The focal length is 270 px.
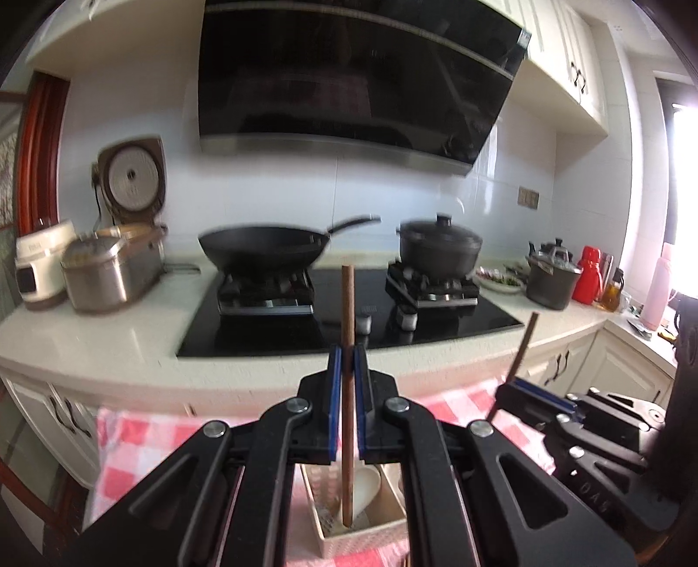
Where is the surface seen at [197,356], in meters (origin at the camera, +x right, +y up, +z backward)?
(-0.253, -0.117, -0.393)

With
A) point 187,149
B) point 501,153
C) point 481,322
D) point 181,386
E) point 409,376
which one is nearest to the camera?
point 181,386

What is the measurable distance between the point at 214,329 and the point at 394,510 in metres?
0.433

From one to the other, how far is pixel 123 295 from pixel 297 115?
2.087ft

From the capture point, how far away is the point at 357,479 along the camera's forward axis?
21.7cm

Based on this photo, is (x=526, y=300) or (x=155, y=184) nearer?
(x=155, y=184)

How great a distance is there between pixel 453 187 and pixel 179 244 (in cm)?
103.9

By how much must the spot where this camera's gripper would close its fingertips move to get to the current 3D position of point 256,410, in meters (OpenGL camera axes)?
(-0.147, -0.164, -0.255)

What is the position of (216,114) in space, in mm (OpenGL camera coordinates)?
(-350, 457, -545)

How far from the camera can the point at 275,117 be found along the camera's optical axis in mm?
598

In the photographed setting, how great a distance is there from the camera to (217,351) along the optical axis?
41.5cm

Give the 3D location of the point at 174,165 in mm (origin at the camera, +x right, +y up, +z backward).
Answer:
(-564, 396, -676)

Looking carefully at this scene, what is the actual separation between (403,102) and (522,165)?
789mm

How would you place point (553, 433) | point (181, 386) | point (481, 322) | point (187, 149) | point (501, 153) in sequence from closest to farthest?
point (553, 433) < point (181, 386) < point (481, 322) < point (187, 149) < point (501, 153)

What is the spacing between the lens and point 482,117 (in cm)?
66.4

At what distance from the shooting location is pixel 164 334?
0.435 meters

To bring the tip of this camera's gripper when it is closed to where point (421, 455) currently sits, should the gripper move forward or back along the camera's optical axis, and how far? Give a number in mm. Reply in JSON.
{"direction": "back", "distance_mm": 74}

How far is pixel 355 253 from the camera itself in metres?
0.960

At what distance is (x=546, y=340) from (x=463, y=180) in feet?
2.326

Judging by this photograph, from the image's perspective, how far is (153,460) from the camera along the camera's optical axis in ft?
0.878

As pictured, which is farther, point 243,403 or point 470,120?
point 470,120

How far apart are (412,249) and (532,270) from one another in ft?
1.611

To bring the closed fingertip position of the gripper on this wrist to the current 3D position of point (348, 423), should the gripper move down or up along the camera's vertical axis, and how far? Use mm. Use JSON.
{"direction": "down", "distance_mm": 27}

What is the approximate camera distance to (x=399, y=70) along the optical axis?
1.752ft

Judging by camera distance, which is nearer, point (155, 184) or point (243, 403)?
point (243, 403)

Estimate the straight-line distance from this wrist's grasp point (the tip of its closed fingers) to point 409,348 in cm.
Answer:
38.5

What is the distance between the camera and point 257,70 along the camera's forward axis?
1.560ft
